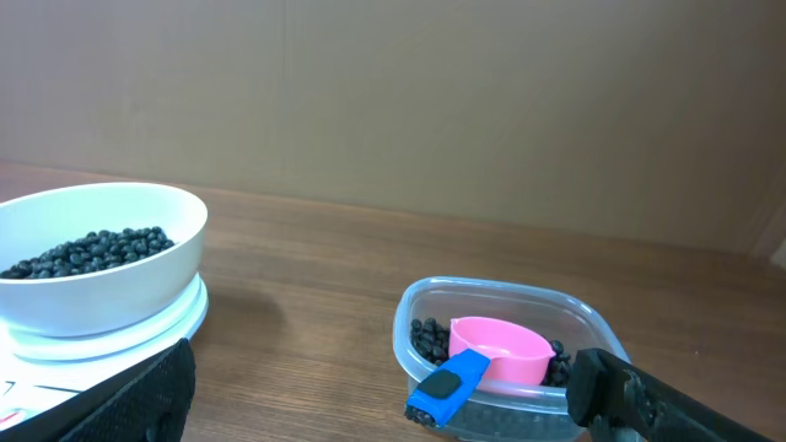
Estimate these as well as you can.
How much approach distance remains between the fingertips and the bowl at <82, 305>? Roughly is fine.

5 inches

Which direction and how far sideways to align the fingertips with the bowl at <82, 305>? Roughly is fine.

Left: 8 inches

